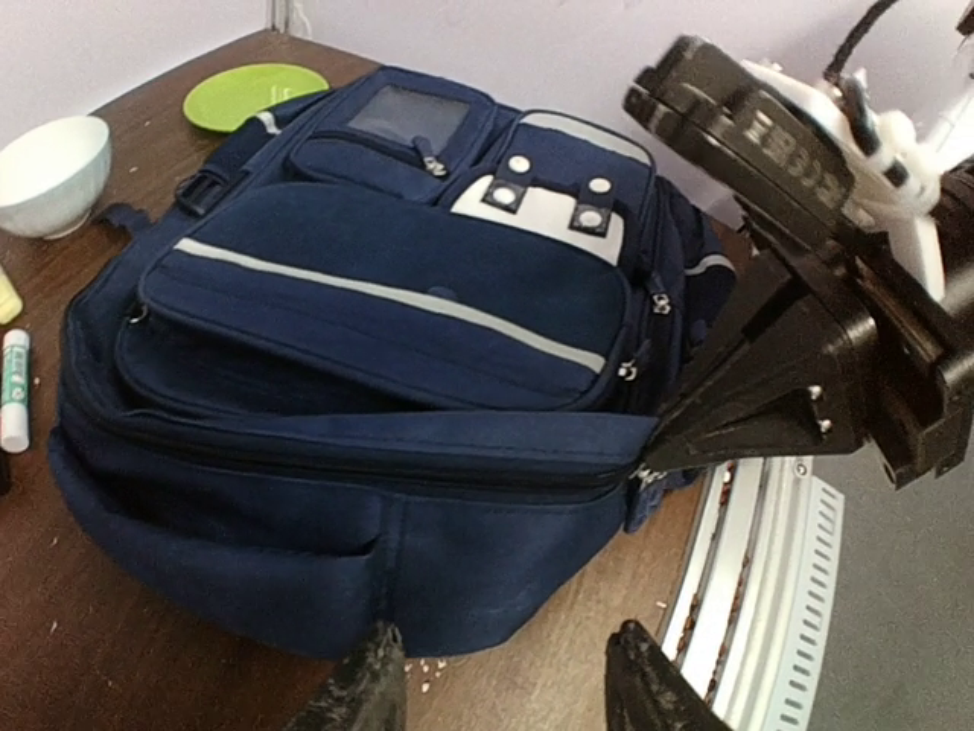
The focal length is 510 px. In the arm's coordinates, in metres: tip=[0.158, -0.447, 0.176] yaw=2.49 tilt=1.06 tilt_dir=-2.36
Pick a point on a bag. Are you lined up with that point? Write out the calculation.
Bag: pixel (362, 384)
Spot straight below the gripper: (428, 676)
Offset right in the image ~ -0.040 m
Offset up in the image ~ 0.092 m
Image right, in the arm's axes = (cos(yaw), sin(yaw)) = (cos(2.49), sin(2.49)) = (-0.795, 0.606)
Image up, in the arm's axes = (-sin(yaw), cos(yaw)) = (-0.606, -0.795)
Move = offset right * image right + offset up * image up = -0.040 * (-0.795, 0.606) + 0.092 * (-0.606, -0.795) = (-0.024, -0.097) m
Target = tip + move = (0.158, -0.447) + (-0.024, -0.097) = (0.134, -0.544) m
Distance to move = sqrt((-0.024)**2 + (-0.097)**2) = 0.100 m
Lined up (within 0.02 m)? 0.100 >= 0.02, so no
